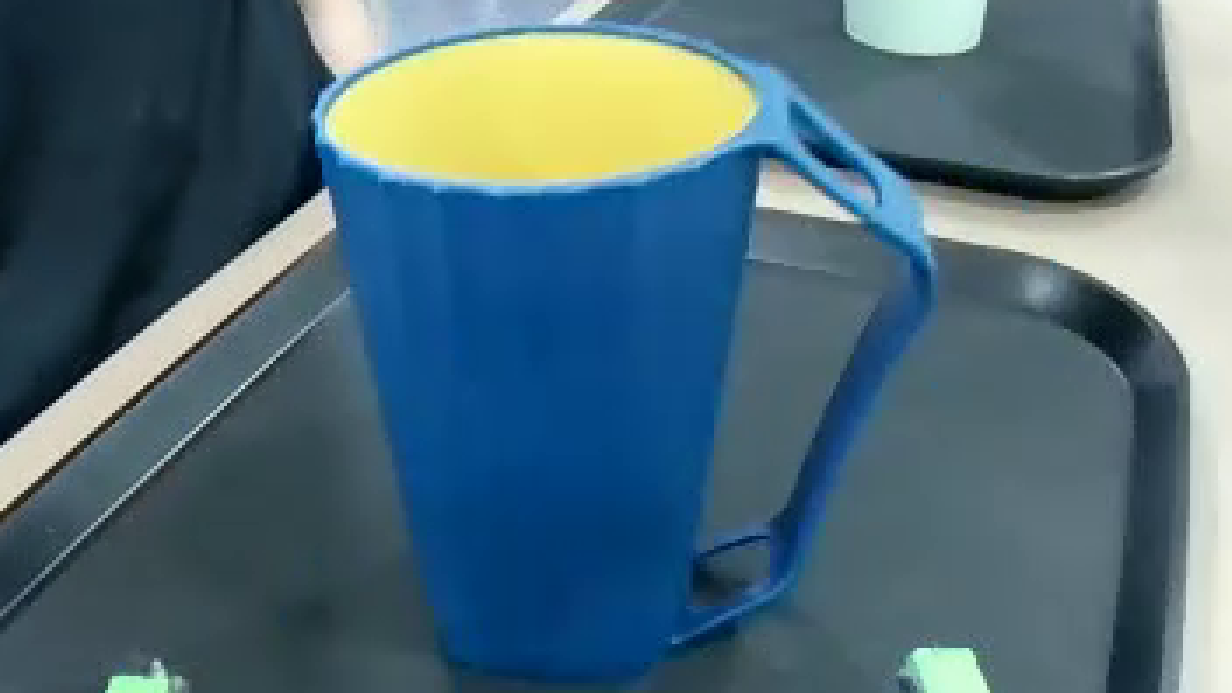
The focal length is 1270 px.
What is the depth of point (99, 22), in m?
0.420
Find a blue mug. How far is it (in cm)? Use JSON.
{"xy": [540, 187], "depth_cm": 18.7}
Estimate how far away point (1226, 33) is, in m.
0.599
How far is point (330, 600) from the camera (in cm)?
27.9
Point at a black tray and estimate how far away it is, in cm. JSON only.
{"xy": [1048, 113], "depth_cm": 50.0}
